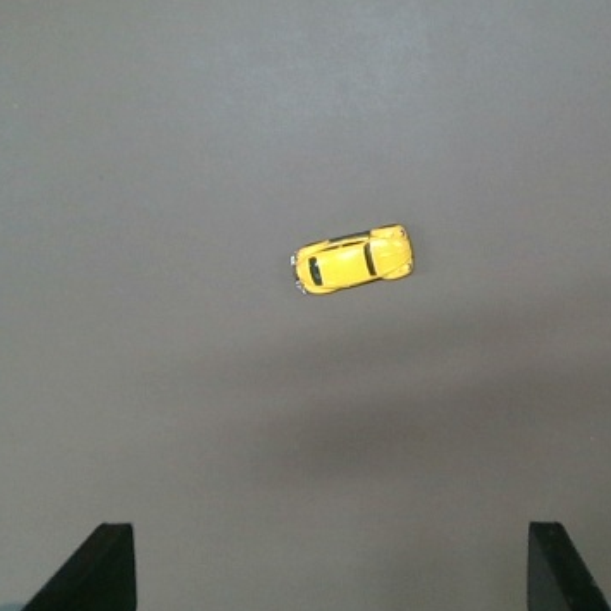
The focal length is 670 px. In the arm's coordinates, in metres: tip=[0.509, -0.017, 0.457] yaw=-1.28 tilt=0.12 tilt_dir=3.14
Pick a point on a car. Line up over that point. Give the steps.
Car: at (353, 257)
Spot straight below the gripper: (381, 250)
Offset right in the picture ≈ -0.024 m
Offset up in the picture ≈ -0.004 m
Picture right, in the arm's axes = (cos(yaw), sin(yaw)) = (cos(-1.28), sin(-1.28)) = (0.287, -0.958)
Picture up, in the arm's axes = (-sin(yaw), cos(yaw)) = (0.958, 0.287)
Move = offset right × picture right + offset up × picture up = -0.024 × (0.287, -0.958) + (-0.004) × (0.958, 0.287) = (-0.011, 0.022) m
Target = tip + move = (0.509, -0.017) + (-0.011, 0.022) = (0.498, 0.005) m
Distance to move = √((-0.011)² + 0.022²) = 0.025 m
Lined up before moving (within 0.02 m)? 0.025 ≥ 0.02, so no
